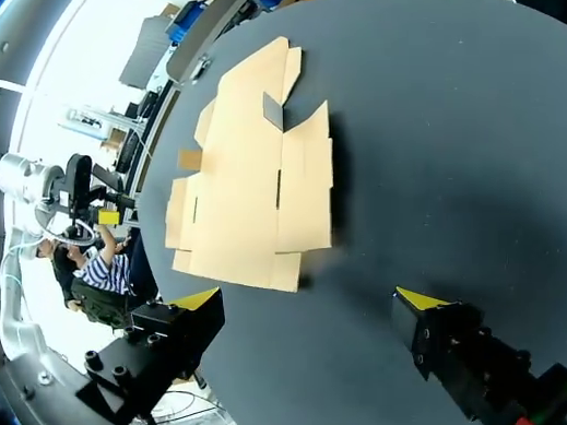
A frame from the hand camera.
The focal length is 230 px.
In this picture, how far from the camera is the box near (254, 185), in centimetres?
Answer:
28.2 cm
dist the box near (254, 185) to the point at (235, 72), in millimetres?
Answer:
288 mm
